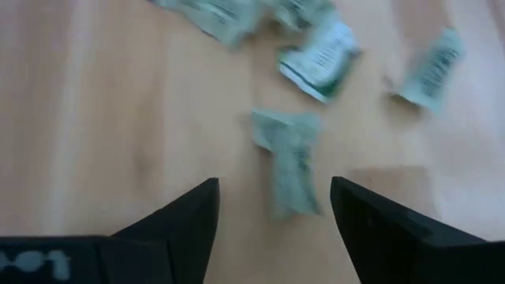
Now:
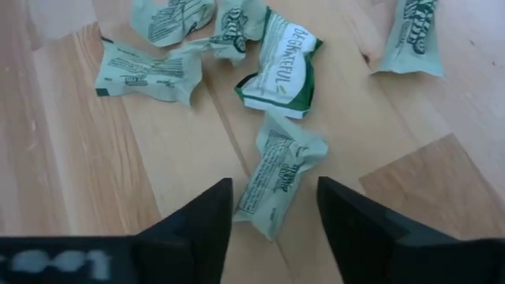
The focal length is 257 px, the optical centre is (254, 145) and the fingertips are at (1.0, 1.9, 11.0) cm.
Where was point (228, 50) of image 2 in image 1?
[287, 16]
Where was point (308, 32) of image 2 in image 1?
[354, 38]
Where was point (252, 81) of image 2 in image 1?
[294, 53]
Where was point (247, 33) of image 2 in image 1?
[305, 13]
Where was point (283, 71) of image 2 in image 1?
[323, 57]
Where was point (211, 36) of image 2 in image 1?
out of view
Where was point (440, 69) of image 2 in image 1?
[438, 113]
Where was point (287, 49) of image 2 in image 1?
[334, 41]
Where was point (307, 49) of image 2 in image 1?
[349, 49]
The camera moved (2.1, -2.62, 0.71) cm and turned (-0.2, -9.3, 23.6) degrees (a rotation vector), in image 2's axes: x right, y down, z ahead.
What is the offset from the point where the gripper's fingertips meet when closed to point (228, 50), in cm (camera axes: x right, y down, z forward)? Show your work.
In image 1: (287, 16)
Lens distortion: small
Corrected for the turn = (287, 16) rotated by (0.2, 9.3, -23.6) degrees = (273, 2)
Shift in y = 2 − 50 = -48 px
Pixels from centre = 2 − 145 = -143 px
Depth = (focal length × move down − pixels from centre × move ahead) ÷ shift = (257 × (-2.62) − (-143) × 0.71) ÷ (-48) = (-673.34 − (-101.53)) ÷ (-48) = -571.81 ÷ (-48) = 11.9 cm
Right of the camera = (x − centre x) × depth ÷ focal length = (228 − 254) × 11.9 ÷ 257 = -1.2 cm
Down from the camera = (y − centre y) × depth ÷ focal length = (50 − 145) × 11.9 ÷ 257 = -4.4 cm
Offset = (right, down, depth) − fingertips = (-1.2, -4.4, 11.9) − (1.0, 1.9, 11.0) = (-2.2, -6.3, 0.9) cm
Between the fingers? no
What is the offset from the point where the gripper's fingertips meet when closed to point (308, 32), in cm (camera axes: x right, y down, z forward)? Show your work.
In image 1: (354, 38)
Lens distortion: small
Corrected for the turn = (354, 38) rotated by (0.2, 9.3, -23.6) degrees = (348, -12)
Shift in y = -12 − 32 = -44 px
Pixels from centre = -12 − 145 = -157 px
Depth = (focal length × move down − pixels from centre × move ahead) ÷ shift = (257 × (-2.62) − (-157) × 0.71) ÷ (-44) = (-673.34 − (-111.47)) ÷ (-44) = -561.87 ÷ (-44) = 12.8 cm
Right of the camera = (x − centre x) × depth ÷ focal length = (308 − 254) × 12.8 ÷ 257 = 2.7 cm
Down from the camera = (y − centre y) × depth ÷ focal length = (32 − 145) × 12.8 ÷ 257 = -5.6 cm
Offset = (right, down, depth) − fingertips = (2.7, -5.6, 12.8) − (1.0, 1.9, 11.0) = (1.7, -7.5, 1.8) cm
Between the fingers? no
